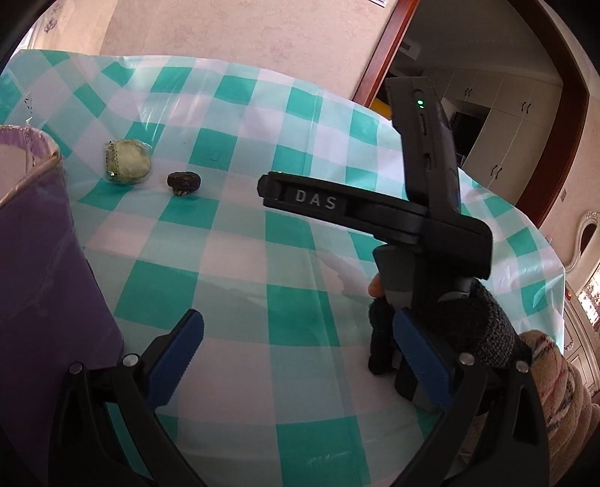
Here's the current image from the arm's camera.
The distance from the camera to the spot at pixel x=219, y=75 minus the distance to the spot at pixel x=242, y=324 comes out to 12.2 cm.
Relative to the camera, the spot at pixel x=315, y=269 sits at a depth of 22.7 cm.
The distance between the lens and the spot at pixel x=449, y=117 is 238.4 cm.
